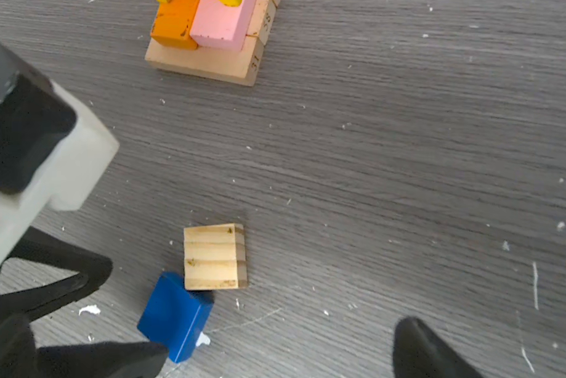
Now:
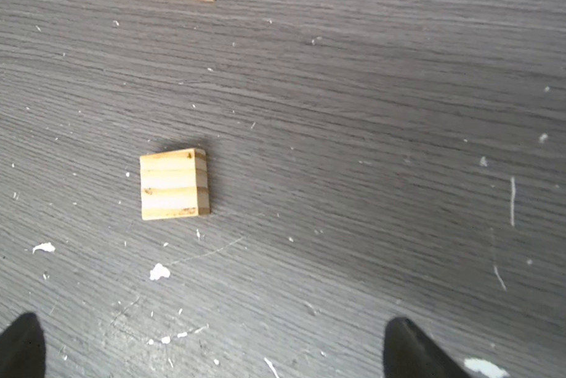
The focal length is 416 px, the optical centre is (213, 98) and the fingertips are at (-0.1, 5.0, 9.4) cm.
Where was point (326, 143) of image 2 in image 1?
[357, 221]
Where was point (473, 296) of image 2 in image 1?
[502, 377]
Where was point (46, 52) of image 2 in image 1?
[97, 125]
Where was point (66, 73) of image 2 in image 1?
[115, 144]
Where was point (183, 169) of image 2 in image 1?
[224, 243]
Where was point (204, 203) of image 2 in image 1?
[243, 275]
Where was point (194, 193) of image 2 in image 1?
[234, 266]
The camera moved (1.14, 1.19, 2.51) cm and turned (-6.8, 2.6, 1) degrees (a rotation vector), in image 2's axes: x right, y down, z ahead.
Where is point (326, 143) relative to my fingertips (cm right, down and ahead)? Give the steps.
In image 1: (357, 221)
Lens distortion: small, but non-square pixels can throw off triangulation
Depth: about 18.5 cm
Right of the camera = (x - centre x) * depth / focal length = (326 - 213) * 18.5 / 416 = 5.0 cm
Down from the camera = (y - centre y) * depth / focal length = (143 - 98) * 18.5 / 416 = 2.0 cm
From the fingertips = (right, down, depth) - fingertips = (5.0, 2.0, 18.5) - (-0.1, 5.0, 9.4) = (5.1, -3.0, 9.1) cm
Between the fingers? no
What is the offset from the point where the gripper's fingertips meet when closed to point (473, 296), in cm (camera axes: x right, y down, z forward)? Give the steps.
In image 1: (502, 377)
Lens distortion: small, but non-square pixels can throw off triangulation
Depth: about 15.3 cm
Right of the camera: about 9.6 cm
Down from the camera: about 6.9 cm
From the fingertips = (right, down, depth) - fingertips = (9.6, 6.9, 15.3) - (-0.1, 5.0, 9.4) = (9.7, 1.9, 5.9) cm
Between the fingers? no
